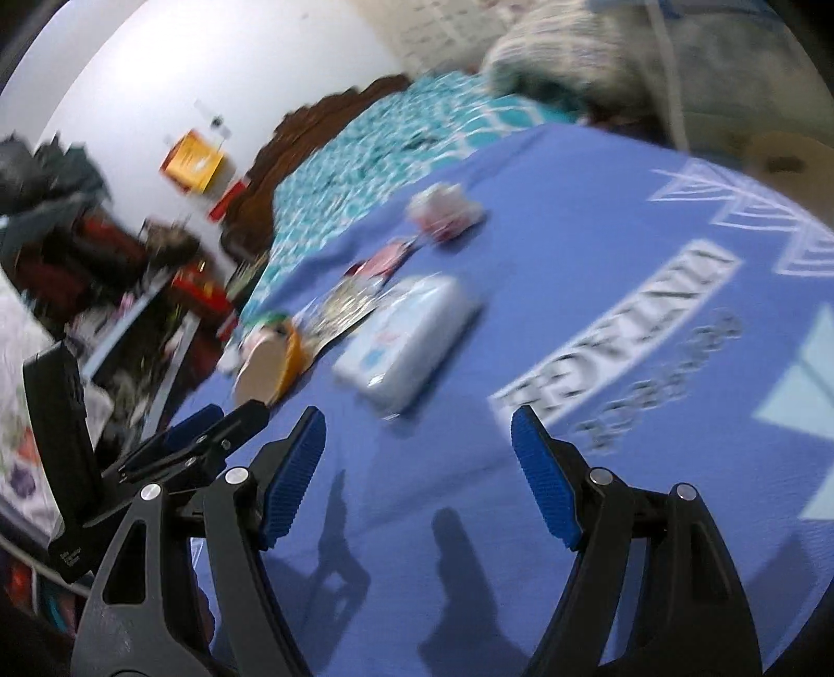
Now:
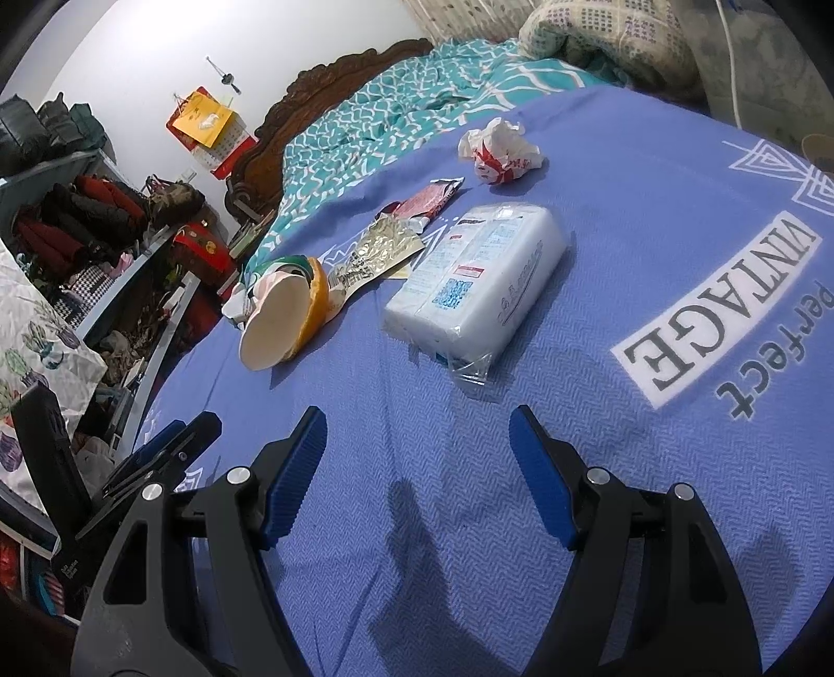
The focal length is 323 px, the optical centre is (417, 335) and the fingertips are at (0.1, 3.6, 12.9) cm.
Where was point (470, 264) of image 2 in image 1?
[391, 332]
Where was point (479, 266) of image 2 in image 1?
[396, 333]
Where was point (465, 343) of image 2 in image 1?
[382, 395]
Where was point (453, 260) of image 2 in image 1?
[381, 328]
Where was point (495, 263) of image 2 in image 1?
[406, 330]
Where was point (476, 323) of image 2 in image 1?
[388, 380]
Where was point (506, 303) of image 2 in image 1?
[414, 362]
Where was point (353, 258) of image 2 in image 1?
[321, 317]
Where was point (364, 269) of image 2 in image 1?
[330, 326]
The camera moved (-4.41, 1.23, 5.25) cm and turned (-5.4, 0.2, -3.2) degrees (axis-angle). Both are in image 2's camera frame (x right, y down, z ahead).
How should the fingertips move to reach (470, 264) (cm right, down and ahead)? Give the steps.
In image 1: (391, 332)
Lens distortion: small
Corrected for the turn = (391, 332) rotated by (5.4, -0.2, 3.2) degrees = (391, 300)
Disparity in x = 391 - 470 = -79 px
Pixels from centre = 391 - 417 = -26 px
Depth = (focal length * move right - pixels from centre * move ahead) / disparity = (323 * (-4.41) - (-26) * 5.25) / (-79) = (-1424.43 - (-136.5)) / (-79) = -1287.93 / (-79) = 16.3 cm
Right of the camera ~ 2.8 cm
Down from the camera ~ -3.7 cm
Offset = (right, down, depth) - fingertips = (2.8, -3.7, 16.3) - (0.1, 3.6, 12.9) = (2.7, -7.3, 3.4) cm
Is that point where the fingertips would close? no
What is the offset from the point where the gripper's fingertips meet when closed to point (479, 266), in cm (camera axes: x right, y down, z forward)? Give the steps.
In image 1: (396, 333)
Lens distortion: small
Corrected for the turn = (396, 333) rotated by (5.4, -0.2, 3.2) degrees = (396, 301)
Disparity in x = 396 - 479 = -83 px
Pixels from centre = 396 - 417 = -21 px
Depth = (focal length * move right - pixels from centre * move ahead) / disparity = (323 * (-4.41) - (-21) * 5.25) / (-83) = (-1424.43 - (-110.25)) / (-83) = -1314.18 / (-83) = 15.8 cm
Right of the camera = (x - centre x) * depth / focal length = (479 - 417) * 15.8 / 323 = 3.0 cm
Down from the camera = (y - centre y) * depth / focal length = (266 - 335) * 15.8 / 323 = -3.4 cm
Offset = (right, down, depth) - fingertips = (3.0, -3.4, 15.8) - (0.1, 3.6, 12.9) = (2.9, -7.0, 2.9) cm
Is that point where the fingertips would close? no
